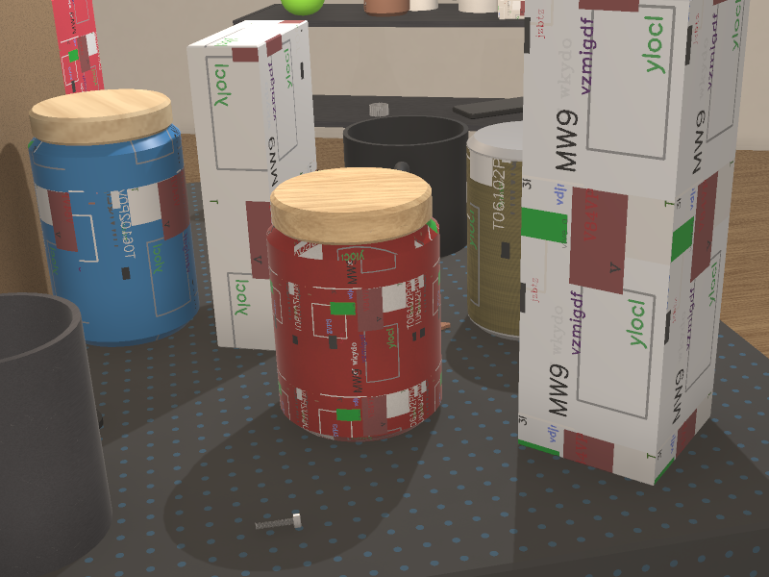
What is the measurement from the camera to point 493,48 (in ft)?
12.247

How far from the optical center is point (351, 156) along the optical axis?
0.702 meters

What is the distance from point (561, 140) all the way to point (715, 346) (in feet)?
0.447

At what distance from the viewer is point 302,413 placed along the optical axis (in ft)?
1.611

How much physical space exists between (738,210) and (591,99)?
2823 millimetres

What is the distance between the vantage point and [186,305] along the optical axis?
61.1 cm

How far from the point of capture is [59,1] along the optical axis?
0.715m

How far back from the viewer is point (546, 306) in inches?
17.71

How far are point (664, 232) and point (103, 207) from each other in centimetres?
30.3

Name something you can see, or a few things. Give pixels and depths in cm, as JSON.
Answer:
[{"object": "bolt", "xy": [286, 521], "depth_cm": 42.9}]

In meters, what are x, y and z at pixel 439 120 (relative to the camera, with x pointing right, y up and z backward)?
(0.039, 0.120, -0.747)

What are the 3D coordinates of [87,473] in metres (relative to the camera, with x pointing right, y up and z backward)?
(-0.117, -0.073, -0.414)

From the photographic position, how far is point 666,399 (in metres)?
0.440

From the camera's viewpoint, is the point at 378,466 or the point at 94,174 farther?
the point at 94,174

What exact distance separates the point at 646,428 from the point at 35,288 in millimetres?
370

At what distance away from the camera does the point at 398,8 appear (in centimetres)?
156.5

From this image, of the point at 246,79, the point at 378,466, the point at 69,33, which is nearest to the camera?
the point at 378,466

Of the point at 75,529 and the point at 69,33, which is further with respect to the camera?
the point at 69,33
